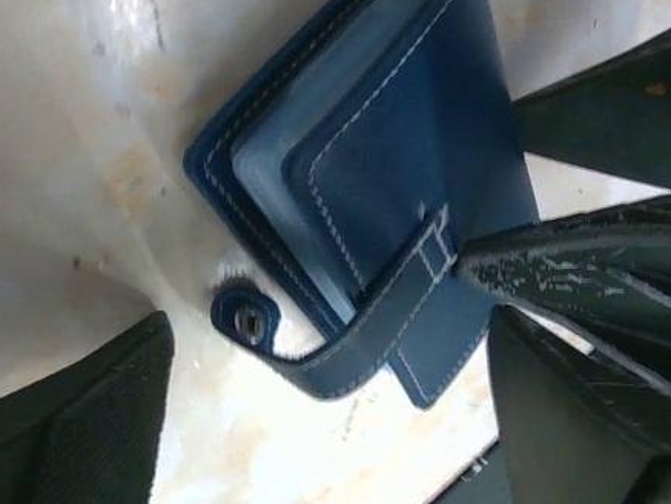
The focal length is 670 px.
depth from camera for the spot at (45,174)
(in centimetres) Number only.
Answer:
12.0
From the camera, how far is the spot at (5,146)? (in centimetres) Number only.
Answer:
11.4
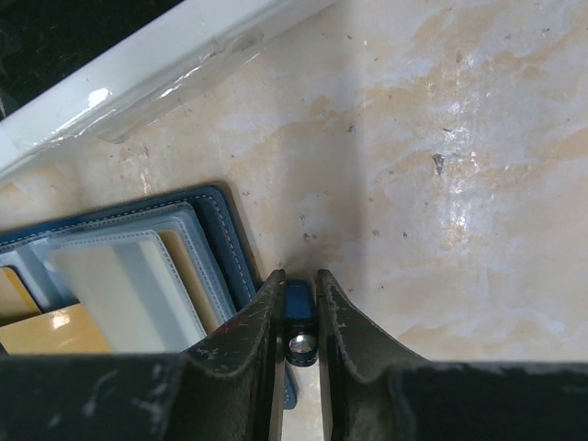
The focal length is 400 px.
depth from camera for the spot at (553,105)
(in centimetres) Number only.
Answer:
11.6
From the camera, how far is the spot at (293,278)? (in centimetres) Number only.
Answer:
15.3
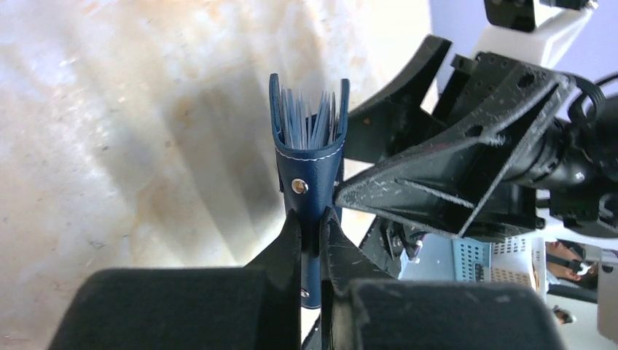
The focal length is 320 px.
depth from camera for the spot at (92,292)
(in centimetres) Number only.
Answer:
3.3
From the camera, how far is the spot at (339,240)? (in centimetres) Number only.
Answer:
10.2
